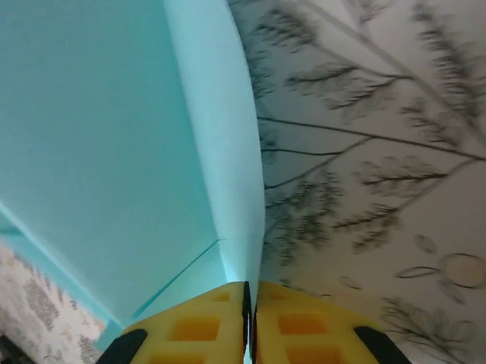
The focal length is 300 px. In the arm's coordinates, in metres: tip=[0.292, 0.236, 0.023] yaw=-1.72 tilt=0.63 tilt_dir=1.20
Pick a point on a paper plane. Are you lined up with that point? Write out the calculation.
Paper plane: at (115, 151)
Going straight down, the gripper lands at: (266, 277)
Gap right in the image ≈ -0.031 m
Gap up in the image ≈ 0.046 m
Image right, in the arm's axes = (cos(yaw), sin(yaw)) = (cos(-1.72), sin(-1.72)) = (-0.149, -0.989)
Image up, in the arm's axes = (-sin(yaw), cos(yaw)) = (0.989, -0.149)
Move = gap right × image right + gap up × image up = -0.031 × (-0.149, -0.989) + 0.046 × (0.989, -0.149) = (0.050, 0.024) m
Goal = tip + move = (0.292, 0.236) + (0.050, 0.024) = (0.342, 0.260) m
Distance to move = √(0.050² + 0.024²) = 0.055 m
Lined up (within 0.02 m)? 0.055 ≥ 0.02, so no
